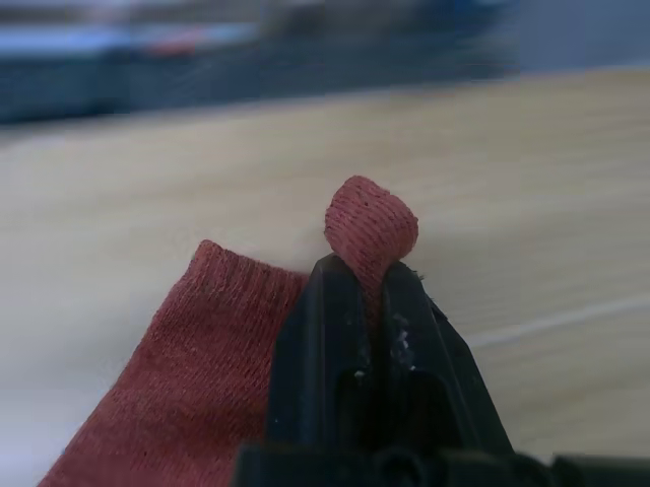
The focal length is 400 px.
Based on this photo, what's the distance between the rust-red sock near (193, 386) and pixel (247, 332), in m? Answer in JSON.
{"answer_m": 0.016}
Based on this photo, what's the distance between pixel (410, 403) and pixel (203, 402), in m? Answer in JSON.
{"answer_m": 0.046}
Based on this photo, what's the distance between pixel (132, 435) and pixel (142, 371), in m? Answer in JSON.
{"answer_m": 0.013}
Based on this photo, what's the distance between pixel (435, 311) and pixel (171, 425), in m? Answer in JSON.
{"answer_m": 0.058}
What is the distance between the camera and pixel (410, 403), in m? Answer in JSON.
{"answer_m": 0.062}
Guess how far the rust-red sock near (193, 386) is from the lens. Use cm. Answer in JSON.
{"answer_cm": 8.5}
